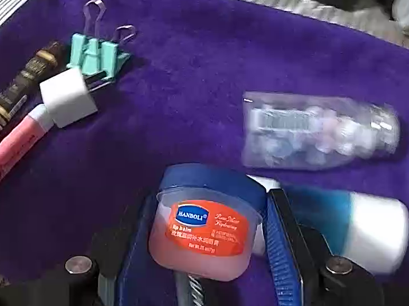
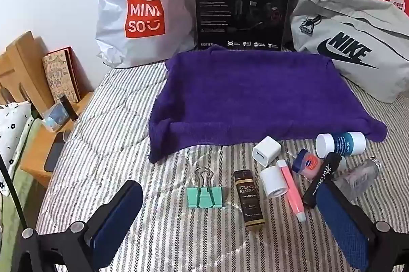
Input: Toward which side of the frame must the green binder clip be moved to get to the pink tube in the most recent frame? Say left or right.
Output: right
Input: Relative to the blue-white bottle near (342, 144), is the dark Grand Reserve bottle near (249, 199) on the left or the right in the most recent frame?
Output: left
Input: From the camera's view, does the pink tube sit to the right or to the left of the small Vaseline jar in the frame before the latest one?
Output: left
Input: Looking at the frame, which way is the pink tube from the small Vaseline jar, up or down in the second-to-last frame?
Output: up
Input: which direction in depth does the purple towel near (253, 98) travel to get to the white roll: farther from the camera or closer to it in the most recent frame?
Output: closer
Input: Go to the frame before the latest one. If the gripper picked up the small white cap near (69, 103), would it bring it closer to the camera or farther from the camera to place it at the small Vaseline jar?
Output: closer
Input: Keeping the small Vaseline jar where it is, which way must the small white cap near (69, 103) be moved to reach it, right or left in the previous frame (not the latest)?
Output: right
